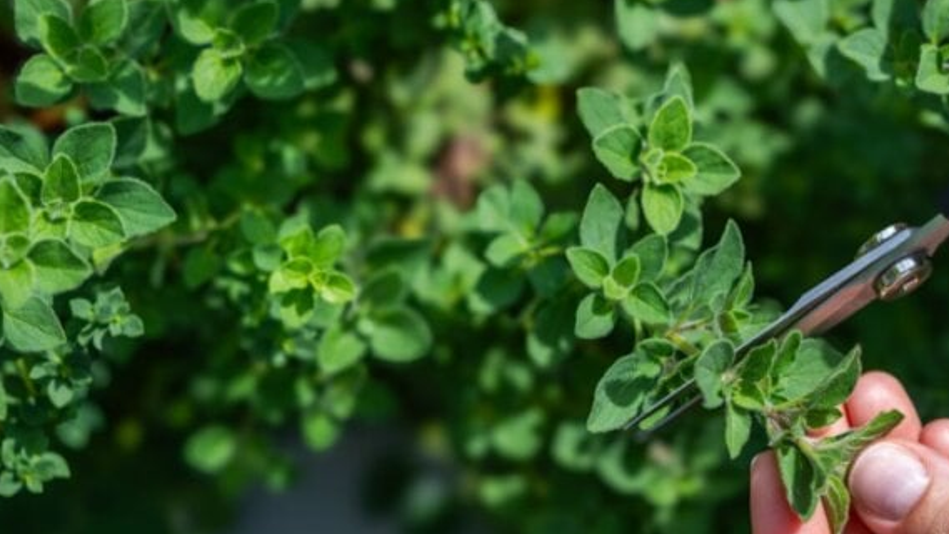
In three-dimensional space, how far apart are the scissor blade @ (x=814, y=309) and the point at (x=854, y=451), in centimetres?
3.3 cm

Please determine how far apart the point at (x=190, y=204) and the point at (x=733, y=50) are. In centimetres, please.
12.9 cm

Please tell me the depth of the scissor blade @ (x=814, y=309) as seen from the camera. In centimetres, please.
49.1 cm

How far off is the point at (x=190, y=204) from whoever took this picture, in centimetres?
51.1 cm

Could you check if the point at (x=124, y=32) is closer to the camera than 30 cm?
no

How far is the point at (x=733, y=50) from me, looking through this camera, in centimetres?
56.5 cm

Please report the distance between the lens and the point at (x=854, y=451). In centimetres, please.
47.5 cm

